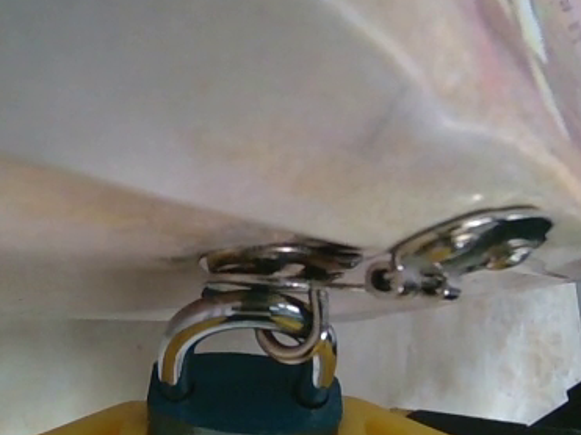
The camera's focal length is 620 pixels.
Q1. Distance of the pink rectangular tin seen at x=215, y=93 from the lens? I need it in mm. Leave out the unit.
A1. 46

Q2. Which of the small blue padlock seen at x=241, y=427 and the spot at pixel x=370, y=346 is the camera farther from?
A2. spot at pixel x=370, y=346

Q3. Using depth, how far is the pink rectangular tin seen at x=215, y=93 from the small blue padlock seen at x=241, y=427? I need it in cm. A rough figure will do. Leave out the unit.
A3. 5

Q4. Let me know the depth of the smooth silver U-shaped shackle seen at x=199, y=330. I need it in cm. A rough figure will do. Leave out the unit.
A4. 7

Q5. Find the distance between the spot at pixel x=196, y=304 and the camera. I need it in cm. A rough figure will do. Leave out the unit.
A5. 7

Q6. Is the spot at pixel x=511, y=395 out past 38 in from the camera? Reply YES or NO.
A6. NO

